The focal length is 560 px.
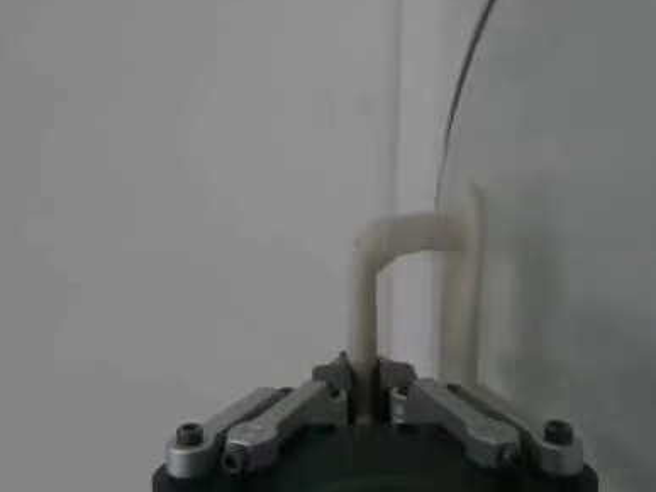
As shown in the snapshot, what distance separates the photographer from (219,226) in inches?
19.65

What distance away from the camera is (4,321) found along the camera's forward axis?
18.26 inches

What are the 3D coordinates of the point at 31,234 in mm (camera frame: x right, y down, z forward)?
(-247, -9, 462)

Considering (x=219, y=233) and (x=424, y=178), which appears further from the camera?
(x=219, y=233)

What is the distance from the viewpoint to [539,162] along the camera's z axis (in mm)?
237

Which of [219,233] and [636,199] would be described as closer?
[636,199]

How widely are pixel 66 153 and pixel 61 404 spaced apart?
21.5cm

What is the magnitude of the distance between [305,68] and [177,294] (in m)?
0.232

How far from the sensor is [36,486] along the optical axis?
0.482 m

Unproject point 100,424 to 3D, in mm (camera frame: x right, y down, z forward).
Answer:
(-200, 157, 489)

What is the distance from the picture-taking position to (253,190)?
50.2 cm

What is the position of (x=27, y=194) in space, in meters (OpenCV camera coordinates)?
(-0.249, -0.043, 0.460)

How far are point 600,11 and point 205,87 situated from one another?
36.1 centimetres

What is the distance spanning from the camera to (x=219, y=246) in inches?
19.72

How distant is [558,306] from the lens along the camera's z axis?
223 millimetres

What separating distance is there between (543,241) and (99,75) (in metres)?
0.393

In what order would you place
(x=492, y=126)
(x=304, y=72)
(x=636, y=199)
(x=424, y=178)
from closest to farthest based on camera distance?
(x=636, y=199), (x=492, y=126), (x=424, y=178), (x=304, y=72)

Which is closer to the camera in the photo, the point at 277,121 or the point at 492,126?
the point at 492,126

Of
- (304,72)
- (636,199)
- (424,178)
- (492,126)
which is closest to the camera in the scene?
(636,199)

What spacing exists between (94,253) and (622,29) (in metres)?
0.426

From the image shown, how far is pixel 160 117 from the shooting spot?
480 millimetres

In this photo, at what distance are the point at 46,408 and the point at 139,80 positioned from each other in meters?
0.292

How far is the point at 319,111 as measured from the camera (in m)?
0.504
